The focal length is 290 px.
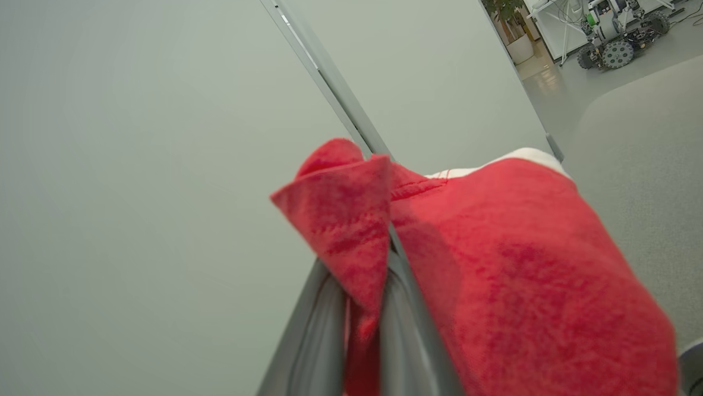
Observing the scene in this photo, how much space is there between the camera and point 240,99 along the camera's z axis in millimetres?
555

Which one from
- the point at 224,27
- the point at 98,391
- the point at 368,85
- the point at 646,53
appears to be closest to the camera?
the point at 98,391

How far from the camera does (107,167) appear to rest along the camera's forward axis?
418 mm

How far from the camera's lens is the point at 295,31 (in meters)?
0.651

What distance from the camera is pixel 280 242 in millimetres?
562

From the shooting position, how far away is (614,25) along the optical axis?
7.222 feet

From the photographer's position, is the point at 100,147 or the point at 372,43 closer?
the point at 100,147

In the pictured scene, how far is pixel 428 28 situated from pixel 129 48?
0.886 meters

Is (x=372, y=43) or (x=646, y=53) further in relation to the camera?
(x=646, y=53)

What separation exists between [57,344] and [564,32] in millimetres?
4282

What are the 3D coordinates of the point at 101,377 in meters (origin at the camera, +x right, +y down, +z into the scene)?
(-0.341, 0.247, 0.379)

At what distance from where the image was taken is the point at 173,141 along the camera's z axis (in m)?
0.476

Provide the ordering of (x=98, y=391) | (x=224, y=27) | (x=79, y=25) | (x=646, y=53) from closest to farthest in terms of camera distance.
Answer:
(x=98, y=391) → (x=79, y=25) → (x=224, y=27) → (x=646, y=53)

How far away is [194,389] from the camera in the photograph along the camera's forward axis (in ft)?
1.448

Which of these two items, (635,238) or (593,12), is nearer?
(635,238)

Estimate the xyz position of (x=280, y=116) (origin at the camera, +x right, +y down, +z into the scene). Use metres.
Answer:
(-0.146, -0.171, 0.600)

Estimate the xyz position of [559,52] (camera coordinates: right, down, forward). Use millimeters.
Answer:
(2378, -1669, 3170)

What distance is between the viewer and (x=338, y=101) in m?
0.701

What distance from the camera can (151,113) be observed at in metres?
0.462

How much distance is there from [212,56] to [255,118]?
0.444 feet

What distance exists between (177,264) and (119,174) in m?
0.161

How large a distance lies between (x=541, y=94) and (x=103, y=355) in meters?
3.584

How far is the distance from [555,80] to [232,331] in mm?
3694
